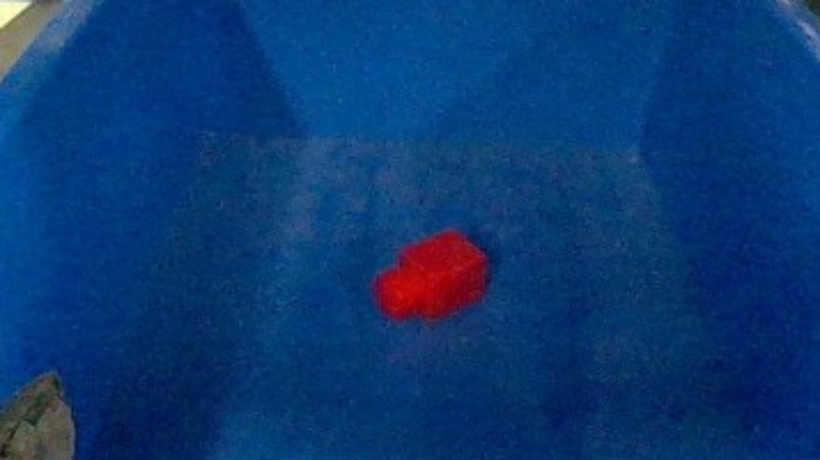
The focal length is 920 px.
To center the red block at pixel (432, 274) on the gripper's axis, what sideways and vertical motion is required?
1.6 cm to the right; 21.2 cm down

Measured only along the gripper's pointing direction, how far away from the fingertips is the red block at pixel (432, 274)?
33.1 cm

